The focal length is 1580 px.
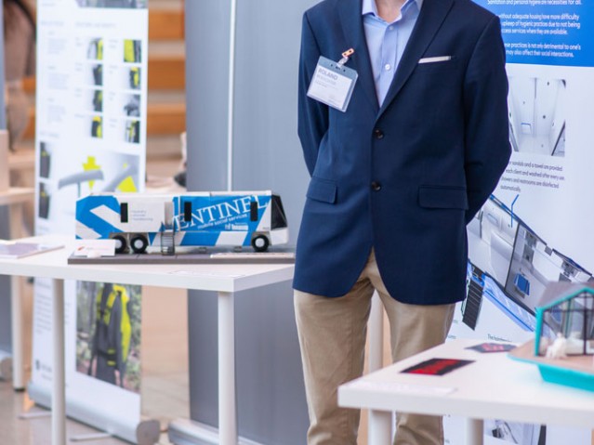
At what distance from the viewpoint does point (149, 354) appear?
25.7 feet

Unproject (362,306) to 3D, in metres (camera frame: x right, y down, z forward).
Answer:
(0.15, 0.19, 3.67)

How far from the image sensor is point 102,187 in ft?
19.2

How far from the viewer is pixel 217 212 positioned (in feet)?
14.5

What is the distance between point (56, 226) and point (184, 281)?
2.28 m

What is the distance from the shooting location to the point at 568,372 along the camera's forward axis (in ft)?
8.35

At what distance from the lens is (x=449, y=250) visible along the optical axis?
11.4 feet

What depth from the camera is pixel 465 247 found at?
3600 mm

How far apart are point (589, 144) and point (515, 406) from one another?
1499 mm

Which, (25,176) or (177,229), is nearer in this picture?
(177,229)

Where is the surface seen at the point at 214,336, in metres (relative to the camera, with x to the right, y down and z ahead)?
(-0.29, 0.41, 5.62)

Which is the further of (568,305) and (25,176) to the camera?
(25,176)

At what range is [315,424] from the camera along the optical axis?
12.1ft

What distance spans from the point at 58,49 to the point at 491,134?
3002 mm

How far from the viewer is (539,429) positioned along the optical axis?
4100 millimetres

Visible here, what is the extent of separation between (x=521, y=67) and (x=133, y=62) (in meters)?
1.92

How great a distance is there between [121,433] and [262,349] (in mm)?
728

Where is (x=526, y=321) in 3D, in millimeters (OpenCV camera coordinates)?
(597, 259, 4117)

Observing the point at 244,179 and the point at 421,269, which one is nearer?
the point at 421,269

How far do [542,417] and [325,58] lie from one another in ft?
4.59

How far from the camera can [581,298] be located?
8.62 ft

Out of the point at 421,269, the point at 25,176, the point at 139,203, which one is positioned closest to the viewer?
the point at 421,269

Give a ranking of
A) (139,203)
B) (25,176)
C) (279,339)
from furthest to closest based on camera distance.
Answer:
(25,176) → (279,339) → (139,203)
